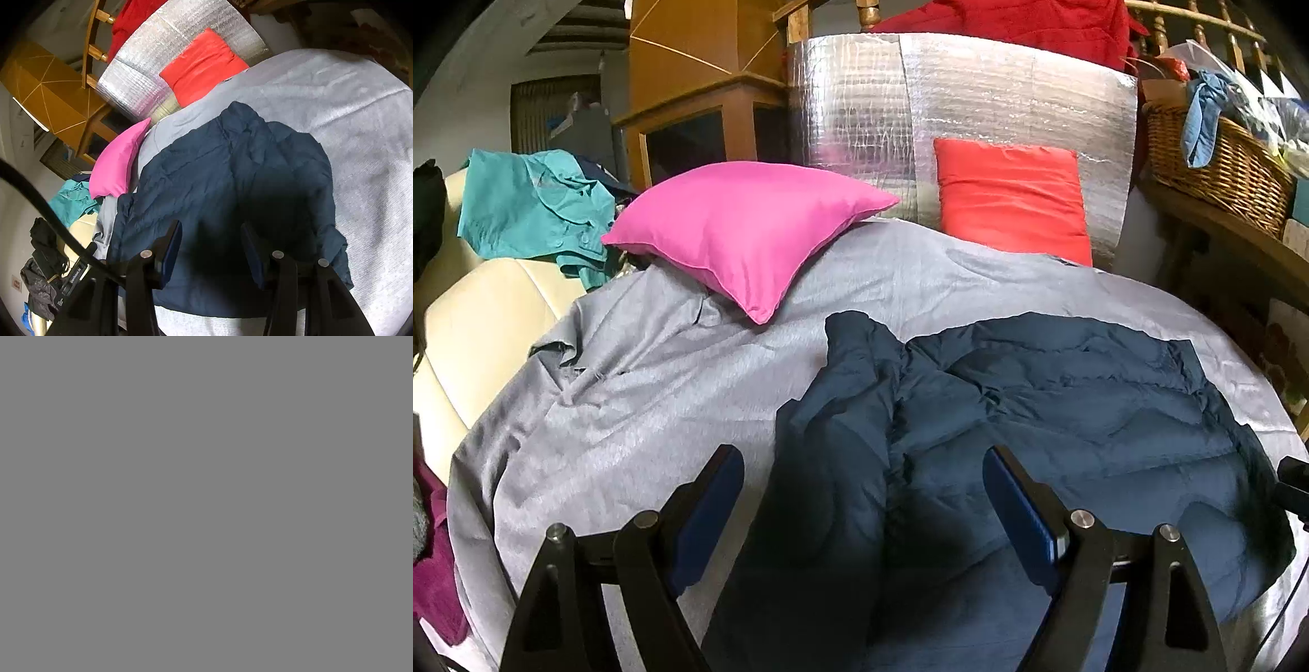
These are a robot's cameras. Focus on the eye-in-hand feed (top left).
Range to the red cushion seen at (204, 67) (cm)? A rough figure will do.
61
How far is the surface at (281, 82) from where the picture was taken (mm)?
297
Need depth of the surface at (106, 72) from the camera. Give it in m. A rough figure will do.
0.67
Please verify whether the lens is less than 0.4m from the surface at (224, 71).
no
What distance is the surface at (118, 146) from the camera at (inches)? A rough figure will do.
24
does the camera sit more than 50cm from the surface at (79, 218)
yes
